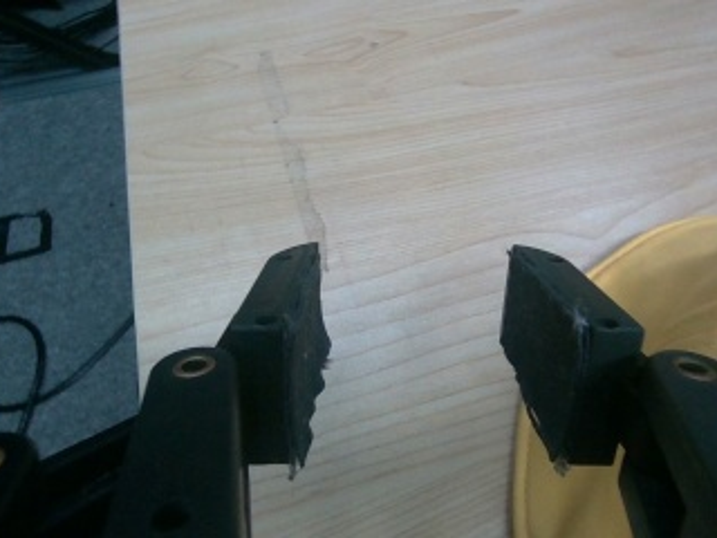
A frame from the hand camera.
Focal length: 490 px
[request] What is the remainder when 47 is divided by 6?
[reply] The remainder is 5, because 6 times 7 is 42.
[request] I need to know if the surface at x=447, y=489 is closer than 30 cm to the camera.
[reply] Yes
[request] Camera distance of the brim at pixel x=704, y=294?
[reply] It's 14.0 cm away.
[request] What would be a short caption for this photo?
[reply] Open gripper above a wooden tabletop
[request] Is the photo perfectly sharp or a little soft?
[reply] A little soft
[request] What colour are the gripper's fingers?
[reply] The gripper's fingers are black.
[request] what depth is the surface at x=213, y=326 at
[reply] Depth: 20.0 cm.
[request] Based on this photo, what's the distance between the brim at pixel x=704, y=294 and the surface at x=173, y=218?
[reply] Approximately 20.9 cm.
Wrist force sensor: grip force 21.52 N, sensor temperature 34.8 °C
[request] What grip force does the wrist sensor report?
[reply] 21.52 N
